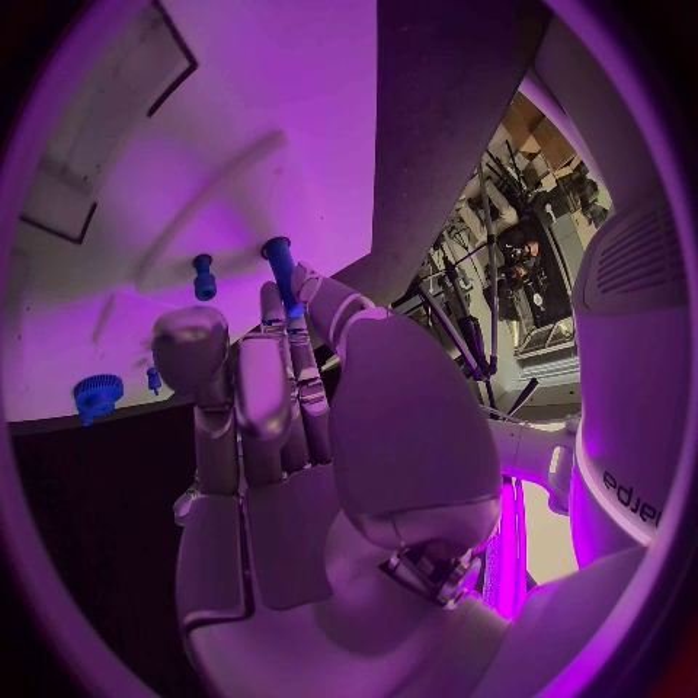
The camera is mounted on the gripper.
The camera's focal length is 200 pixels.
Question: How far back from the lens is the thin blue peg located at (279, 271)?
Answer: 12.0cm.

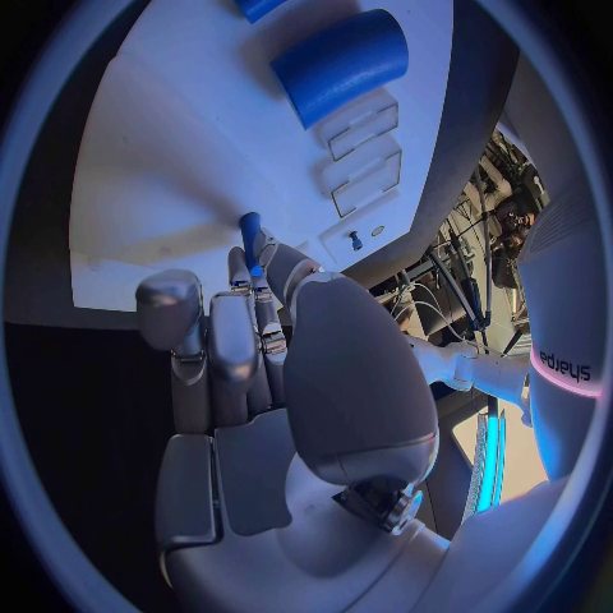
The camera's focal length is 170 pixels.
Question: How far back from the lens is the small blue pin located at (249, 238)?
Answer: 12.2cm.

